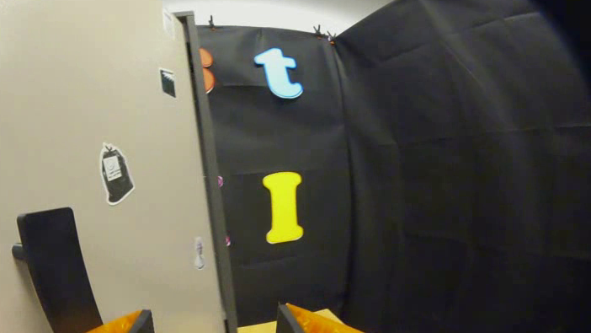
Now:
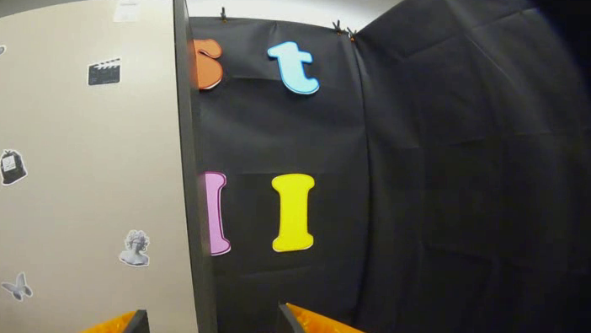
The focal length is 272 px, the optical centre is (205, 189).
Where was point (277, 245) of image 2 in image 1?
[270, 238]
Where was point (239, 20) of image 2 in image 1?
[227, 28]
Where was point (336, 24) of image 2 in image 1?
[317, 29]
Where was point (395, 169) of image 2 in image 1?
[373, 164]
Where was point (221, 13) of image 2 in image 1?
[210, 21]
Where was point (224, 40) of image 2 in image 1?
[214, 49]
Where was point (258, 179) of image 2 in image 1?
[250, 179]
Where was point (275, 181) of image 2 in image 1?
[266, 180]
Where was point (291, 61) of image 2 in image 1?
[276, 68]
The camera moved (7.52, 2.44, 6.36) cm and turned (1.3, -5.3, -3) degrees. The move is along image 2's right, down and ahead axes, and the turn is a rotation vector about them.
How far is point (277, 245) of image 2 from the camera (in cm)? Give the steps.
In image 1: (270, 238)
Lens distortion: too large to triangulate
Depth by eye ≈ 82.3 cm
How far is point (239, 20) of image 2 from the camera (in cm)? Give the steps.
In image 1: (227, 28)
Lens distortion: too large to triangulate
Depth by eye ≈ 82.9 cm
